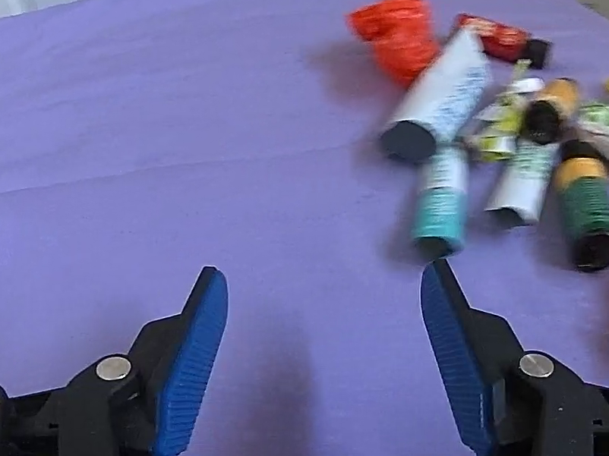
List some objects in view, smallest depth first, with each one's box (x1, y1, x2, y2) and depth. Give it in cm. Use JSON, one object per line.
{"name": "teal cylindrical container", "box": [412, 144, 469, 260], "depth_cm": 17.8}
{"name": "white cylindrical container", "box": [487, 140, 560, 228], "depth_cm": 18.2}
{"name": "white cylindrical container", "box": [380, 27, 489, 164], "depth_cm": 21.0}
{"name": "black and orange bottle", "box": [522, 77, 579, 145], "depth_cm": 21.3}
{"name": "red cylindrical container", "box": [455, 14, 552, 69], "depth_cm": 30.2}

